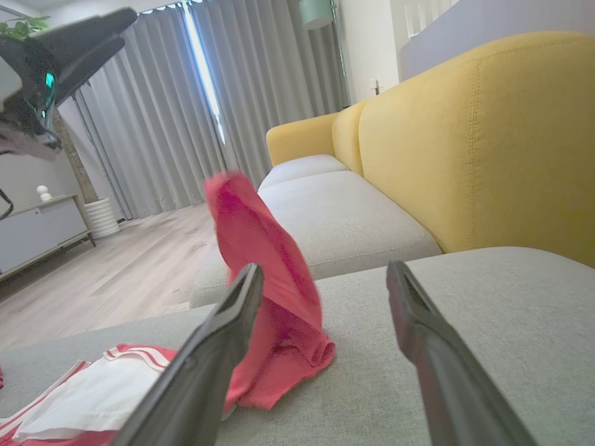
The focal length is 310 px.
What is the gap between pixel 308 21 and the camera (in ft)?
9.315

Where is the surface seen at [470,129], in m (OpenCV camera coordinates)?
(0.300, -0.164, 0.521)

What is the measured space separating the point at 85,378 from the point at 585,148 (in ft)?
2.600

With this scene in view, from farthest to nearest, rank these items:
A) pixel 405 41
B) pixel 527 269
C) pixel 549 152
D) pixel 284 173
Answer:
pixel 284 173 → pixel 405 41 → pixel 549 152 → pixel 527 269

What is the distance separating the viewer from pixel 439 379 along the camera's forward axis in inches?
2.49

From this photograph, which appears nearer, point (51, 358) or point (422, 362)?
point (422, 362)

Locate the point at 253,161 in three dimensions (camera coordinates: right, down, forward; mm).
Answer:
(-503, -714, 3694)

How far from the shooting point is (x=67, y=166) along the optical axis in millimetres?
3145

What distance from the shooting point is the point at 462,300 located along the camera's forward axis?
326 mm

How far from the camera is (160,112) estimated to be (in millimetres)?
3579

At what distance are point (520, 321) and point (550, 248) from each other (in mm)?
382

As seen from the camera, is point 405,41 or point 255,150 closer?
point 405,41

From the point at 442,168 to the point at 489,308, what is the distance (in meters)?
0.372

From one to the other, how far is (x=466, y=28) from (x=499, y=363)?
1.124 meters

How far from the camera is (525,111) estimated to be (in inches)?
19.14

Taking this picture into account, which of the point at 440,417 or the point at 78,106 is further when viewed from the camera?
the point at 78,106

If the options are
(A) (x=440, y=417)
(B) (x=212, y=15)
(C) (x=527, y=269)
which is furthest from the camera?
(B) (x=212, y=15)

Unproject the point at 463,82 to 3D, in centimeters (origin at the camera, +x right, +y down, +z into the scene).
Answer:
(29.0, -24.5, 52.7)

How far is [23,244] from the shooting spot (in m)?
2.174

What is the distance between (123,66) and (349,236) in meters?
3.808

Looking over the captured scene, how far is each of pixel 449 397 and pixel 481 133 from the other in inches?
22.27

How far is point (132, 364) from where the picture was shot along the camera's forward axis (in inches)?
12.53

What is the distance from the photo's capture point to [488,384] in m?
0.060
